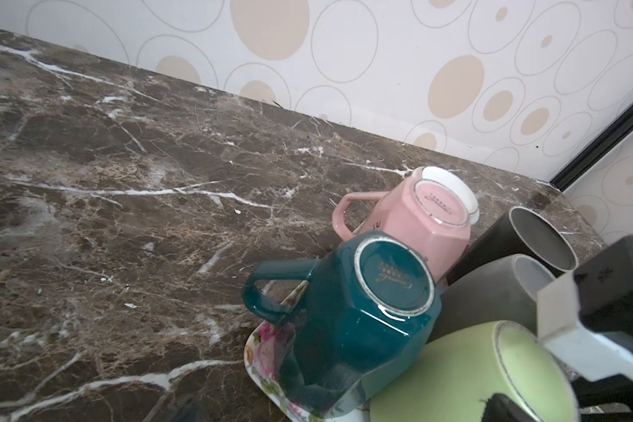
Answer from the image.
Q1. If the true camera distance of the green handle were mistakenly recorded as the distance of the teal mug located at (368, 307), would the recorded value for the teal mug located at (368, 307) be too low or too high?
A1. too high

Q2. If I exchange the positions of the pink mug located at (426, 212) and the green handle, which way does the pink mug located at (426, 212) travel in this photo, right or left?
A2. left

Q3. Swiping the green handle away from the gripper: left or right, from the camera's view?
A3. left

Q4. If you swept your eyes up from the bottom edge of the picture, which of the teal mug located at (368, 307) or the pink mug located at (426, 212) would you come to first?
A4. the teal mug

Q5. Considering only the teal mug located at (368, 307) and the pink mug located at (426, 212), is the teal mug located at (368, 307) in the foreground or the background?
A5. the foreground

